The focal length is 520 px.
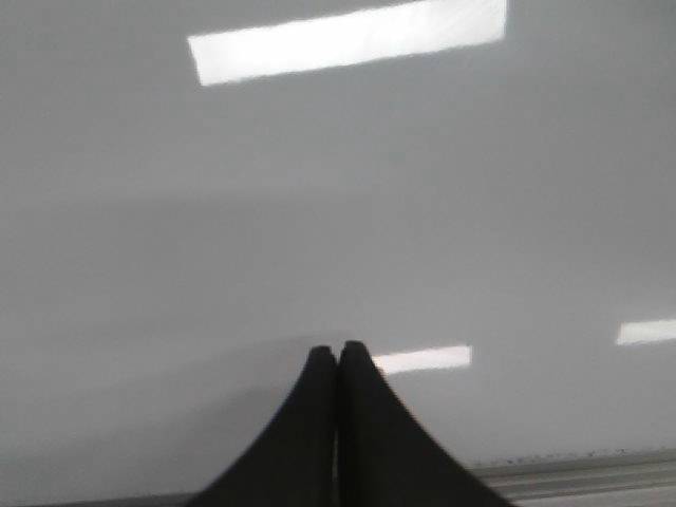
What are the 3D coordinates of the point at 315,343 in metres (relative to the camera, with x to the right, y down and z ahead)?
(-0.010, 0.036, 0.186)

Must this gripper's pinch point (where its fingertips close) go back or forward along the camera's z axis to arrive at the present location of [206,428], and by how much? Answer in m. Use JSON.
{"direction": "forward", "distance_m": 0.078}

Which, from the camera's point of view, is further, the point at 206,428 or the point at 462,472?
the point at 206,428

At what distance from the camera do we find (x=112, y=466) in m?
0.185

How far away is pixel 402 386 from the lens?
0.195 m

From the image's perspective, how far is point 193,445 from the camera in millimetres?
195

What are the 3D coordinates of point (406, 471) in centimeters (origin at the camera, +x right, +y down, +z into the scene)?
(0.8, 3.0, 6.9)

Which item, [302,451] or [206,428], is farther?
[206,428]

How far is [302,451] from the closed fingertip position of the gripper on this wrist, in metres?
0.044

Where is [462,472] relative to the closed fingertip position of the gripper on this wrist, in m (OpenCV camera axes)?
(0.015, -0.002, -0.049)

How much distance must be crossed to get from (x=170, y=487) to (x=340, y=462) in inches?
4.78

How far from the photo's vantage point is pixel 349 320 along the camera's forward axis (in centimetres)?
18.1

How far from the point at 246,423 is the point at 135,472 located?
0.042 metres

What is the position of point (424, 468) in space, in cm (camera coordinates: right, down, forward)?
(1.1, 3.0, 7.0)

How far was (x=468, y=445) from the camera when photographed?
0.629ft

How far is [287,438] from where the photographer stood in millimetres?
77

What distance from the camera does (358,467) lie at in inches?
2.84

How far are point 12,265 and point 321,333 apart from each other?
10.2 cm

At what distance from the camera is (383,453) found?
7.3cm

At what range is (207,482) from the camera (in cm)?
20.8

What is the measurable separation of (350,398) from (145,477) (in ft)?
0.440

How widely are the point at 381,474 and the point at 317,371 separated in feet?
0.113

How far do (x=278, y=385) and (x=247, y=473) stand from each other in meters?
0.130
